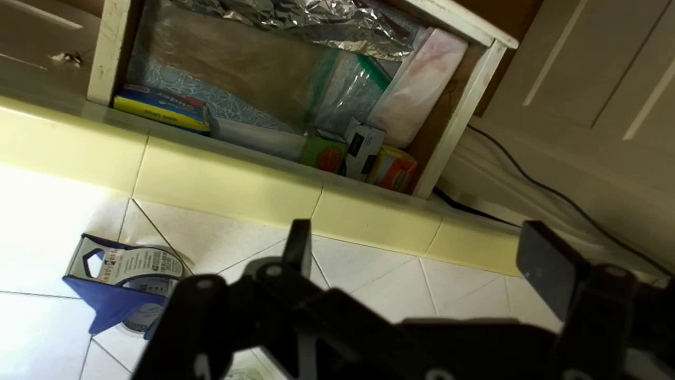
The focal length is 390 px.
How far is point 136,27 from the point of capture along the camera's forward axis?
1.355 ft

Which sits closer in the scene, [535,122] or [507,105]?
[535,122]

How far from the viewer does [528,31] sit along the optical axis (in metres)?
1.41

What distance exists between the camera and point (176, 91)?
1.505ft

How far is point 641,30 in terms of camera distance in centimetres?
102.0

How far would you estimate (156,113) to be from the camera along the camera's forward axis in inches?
16.22

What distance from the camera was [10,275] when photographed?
0.31m

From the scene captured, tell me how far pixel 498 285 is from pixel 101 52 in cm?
53.0

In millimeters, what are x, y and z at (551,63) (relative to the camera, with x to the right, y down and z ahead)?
(689, -418, 1263)

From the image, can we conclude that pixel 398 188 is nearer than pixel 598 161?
Yes

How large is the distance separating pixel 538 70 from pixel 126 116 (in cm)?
133.9

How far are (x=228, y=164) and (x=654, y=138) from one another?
1.01m

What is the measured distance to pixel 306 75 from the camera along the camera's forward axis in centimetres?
50.8

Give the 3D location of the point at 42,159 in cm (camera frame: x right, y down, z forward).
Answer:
(-21.1, -2.3, 27.5)

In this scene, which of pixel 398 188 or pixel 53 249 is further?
pixel 398 188

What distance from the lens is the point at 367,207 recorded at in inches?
15.27

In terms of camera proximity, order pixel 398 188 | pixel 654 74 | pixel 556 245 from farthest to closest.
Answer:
pixel 654 74, pixel 398 188, pixel 556 245

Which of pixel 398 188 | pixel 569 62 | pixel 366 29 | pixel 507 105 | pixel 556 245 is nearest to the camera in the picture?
pixel 556 245

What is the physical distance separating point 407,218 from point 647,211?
0.74 meters

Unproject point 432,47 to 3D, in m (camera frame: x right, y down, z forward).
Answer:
(0.120, -0.189, 0.506)

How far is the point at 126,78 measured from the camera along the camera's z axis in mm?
439

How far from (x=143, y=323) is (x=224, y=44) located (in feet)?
1.03

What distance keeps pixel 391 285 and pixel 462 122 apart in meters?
0.24
